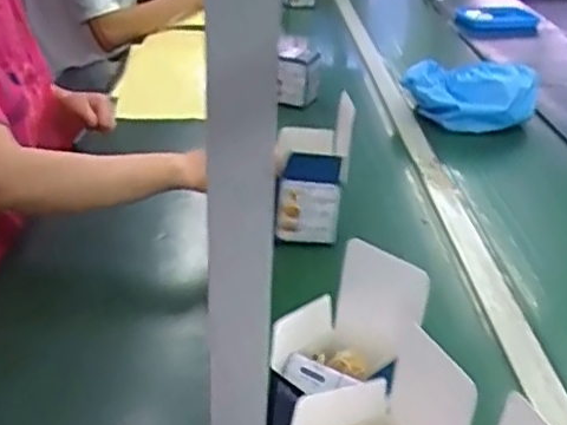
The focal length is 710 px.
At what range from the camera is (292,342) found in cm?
58.4

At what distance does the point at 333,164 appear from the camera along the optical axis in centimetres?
90.3

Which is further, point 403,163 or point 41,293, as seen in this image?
point 403,163

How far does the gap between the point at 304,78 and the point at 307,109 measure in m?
0.070

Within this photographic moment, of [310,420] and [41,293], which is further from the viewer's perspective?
[41,293]

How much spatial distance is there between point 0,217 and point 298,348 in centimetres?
52.2

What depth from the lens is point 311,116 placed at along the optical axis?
1453 millimetres

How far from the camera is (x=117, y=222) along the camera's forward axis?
35.93 inches

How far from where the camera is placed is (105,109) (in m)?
1.113

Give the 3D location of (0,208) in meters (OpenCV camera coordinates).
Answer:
(-0.356, -0.005, 0.890)

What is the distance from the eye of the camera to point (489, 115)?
128.2cm

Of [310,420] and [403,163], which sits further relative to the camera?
[403,163]

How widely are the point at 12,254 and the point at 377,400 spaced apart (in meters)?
0.582

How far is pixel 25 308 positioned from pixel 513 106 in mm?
881

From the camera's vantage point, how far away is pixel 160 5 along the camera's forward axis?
6.868 feet

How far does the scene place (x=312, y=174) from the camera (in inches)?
35.05

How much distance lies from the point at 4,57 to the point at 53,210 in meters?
0.262

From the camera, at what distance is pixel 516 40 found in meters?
2.017

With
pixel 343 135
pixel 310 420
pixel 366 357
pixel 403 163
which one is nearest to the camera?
pixel 310 420

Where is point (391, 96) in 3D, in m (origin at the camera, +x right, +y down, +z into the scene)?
(0.231, -0.248, 1.510)

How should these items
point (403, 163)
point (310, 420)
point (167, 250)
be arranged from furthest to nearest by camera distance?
point (403, 163)
point (167, 250)
point (310, 420)

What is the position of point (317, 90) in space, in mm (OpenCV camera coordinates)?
(68, -248, 1434)

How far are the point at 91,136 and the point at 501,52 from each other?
50.44 inches
